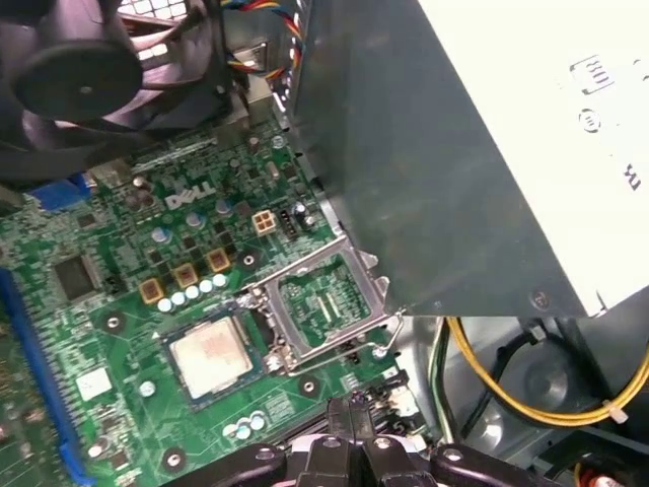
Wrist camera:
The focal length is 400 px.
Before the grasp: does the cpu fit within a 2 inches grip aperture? yes
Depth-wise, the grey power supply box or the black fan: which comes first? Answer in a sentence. The nearer to the camera, of the grey power supply box and the black fan, is the grey power supply box.
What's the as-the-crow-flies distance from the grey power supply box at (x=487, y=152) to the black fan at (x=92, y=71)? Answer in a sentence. The vector from the grey power supply box to the black fan has a length of 4.6 inches.
